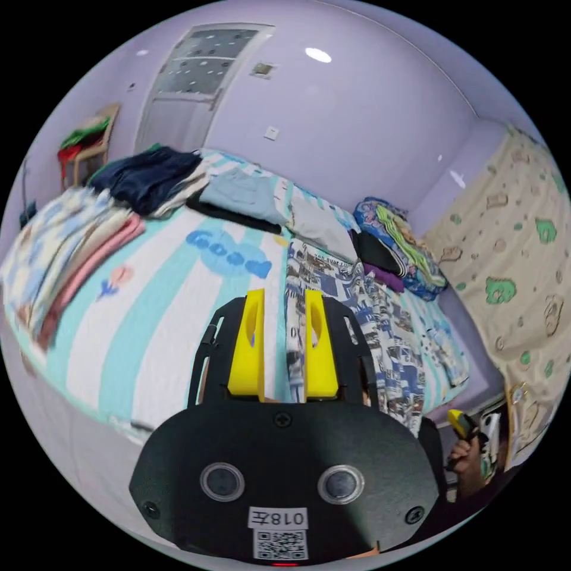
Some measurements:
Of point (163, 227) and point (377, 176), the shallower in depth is point (163, 227).
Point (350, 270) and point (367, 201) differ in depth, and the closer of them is point (350, 270).
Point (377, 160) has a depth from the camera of 112 centimetres.
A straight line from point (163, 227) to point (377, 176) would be 173 centimetres long.
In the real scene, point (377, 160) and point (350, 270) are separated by 131 centimetres, point to point.
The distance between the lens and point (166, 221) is 39 centimetres.
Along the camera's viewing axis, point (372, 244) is 86 centimetres out.
